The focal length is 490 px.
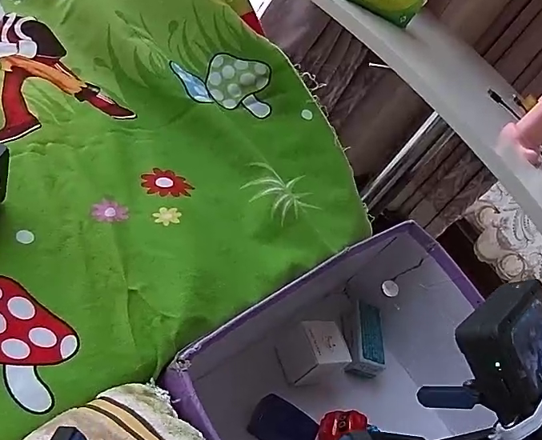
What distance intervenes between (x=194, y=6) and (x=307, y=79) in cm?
74.8

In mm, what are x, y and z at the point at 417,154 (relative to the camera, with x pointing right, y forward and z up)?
(261, 853, 121)

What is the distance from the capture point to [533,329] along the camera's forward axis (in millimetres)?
233

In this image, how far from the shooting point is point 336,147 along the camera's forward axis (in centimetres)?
43.6

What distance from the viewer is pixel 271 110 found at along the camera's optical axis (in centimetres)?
42.1

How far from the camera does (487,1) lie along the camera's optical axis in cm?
107.2

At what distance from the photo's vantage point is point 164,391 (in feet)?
0.736

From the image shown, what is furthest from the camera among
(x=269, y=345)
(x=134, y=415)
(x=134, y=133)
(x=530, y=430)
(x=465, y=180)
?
(x=465, y=180)

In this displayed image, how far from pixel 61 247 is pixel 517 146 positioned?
21.20 inches

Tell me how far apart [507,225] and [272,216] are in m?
1.483

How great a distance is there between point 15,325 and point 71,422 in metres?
0.065

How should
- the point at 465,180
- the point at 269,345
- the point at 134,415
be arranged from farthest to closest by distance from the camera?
the point at 465,180 → the point at 269,345 → the point at 134,415

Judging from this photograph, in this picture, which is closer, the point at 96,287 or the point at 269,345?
the point at 96,287

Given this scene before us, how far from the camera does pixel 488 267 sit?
64.46 inches

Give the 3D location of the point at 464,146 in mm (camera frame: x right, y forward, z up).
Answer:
(579, 1395, 236)

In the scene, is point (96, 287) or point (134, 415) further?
point (96, 287)

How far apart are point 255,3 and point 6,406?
96.0 cm

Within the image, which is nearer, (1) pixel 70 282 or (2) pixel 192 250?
(1) pixel 70 282

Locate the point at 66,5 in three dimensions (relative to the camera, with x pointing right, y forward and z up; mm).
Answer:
(-170, 382, 197)

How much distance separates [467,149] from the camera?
139.7 centimetres

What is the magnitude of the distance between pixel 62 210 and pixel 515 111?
76.1 centimetres

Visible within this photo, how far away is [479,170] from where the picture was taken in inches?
55.43

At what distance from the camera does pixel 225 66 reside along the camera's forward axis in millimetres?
412
